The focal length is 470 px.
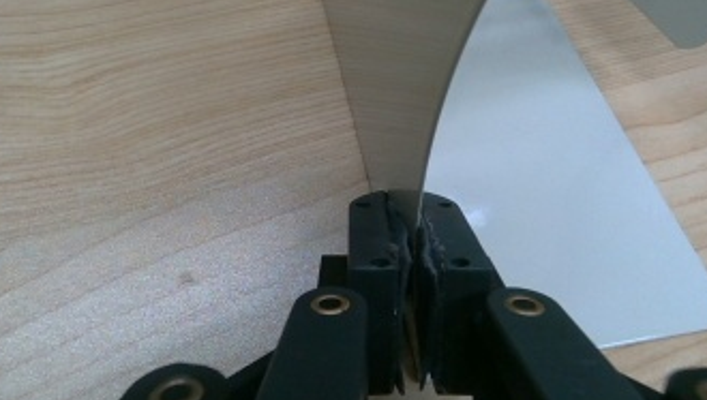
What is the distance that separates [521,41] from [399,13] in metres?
0.098

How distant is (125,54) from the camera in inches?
5.50

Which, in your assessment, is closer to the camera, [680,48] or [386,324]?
[386,324]

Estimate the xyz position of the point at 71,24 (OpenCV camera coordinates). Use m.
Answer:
(-0.087, -0.054, 0.144)

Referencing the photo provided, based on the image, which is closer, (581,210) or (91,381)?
(91,381)

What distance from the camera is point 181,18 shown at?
152 mm

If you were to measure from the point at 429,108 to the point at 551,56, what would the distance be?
11.1 centimetres

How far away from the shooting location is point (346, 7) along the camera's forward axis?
0.421 feet

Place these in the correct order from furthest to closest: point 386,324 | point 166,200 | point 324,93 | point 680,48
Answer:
point 680,48, point 324,93, point 166,200, point 386,324

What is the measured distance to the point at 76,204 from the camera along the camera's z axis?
112mm

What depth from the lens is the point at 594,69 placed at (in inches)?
6.48

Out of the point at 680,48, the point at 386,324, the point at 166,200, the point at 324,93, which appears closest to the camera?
the point at 386,324

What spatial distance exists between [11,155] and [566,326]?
0.131 meters

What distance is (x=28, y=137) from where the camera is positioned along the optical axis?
12.0 centimetres

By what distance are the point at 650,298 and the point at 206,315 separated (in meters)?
0.109

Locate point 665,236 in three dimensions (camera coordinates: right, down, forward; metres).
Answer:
(0.087, 0.010, 0.129)

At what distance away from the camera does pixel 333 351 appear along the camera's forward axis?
60 millimetres

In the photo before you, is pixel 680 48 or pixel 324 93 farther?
pixel 680 48

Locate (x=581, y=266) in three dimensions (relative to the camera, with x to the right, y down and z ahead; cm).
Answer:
(5.9, 1.7, 12.0)

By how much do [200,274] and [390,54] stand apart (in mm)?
64

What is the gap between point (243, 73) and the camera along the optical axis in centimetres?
14.2

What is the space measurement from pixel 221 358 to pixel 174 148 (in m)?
0.058

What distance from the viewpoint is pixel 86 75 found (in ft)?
0.438
